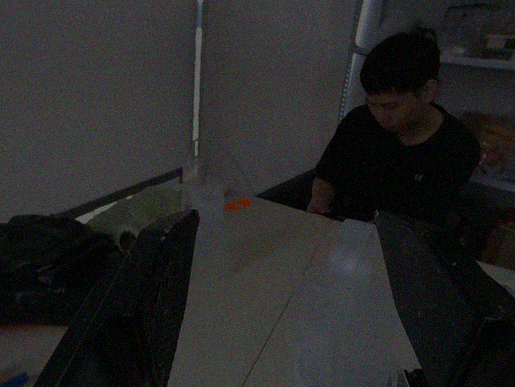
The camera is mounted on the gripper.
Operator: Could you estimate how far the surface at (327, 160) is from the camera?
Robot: around 1.107m
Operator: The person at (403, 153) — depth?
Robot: around 0.933m
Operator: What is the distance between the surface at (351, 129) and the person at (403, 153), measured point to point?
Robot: around 0.180m
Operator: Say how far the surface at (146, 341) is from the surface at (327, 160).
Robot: around 1.087m
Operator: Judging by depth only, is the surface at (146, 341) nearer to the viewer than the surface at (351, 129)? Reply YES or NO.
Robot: YES
